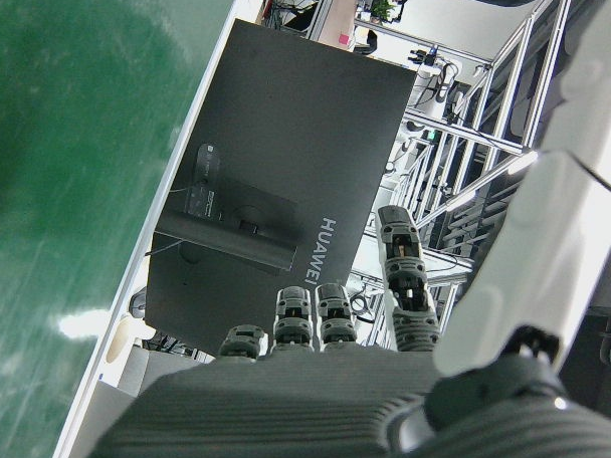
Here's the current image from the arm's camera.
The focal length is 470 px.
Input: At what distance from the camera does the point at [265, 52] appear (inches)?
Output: About 24.0 in from the camera.
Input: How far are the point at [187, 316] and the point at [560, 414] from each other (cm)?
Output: About 75.8 cm.
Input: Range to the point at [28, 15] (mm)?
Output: Somewhere near 117 mm.
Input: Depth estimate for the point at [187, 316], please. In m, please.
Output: It's about 0.773 m away.
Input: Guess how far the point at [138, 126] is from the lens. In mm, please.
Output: 199 mm or so.
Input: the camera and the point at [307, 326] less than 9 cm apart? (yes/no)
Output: no
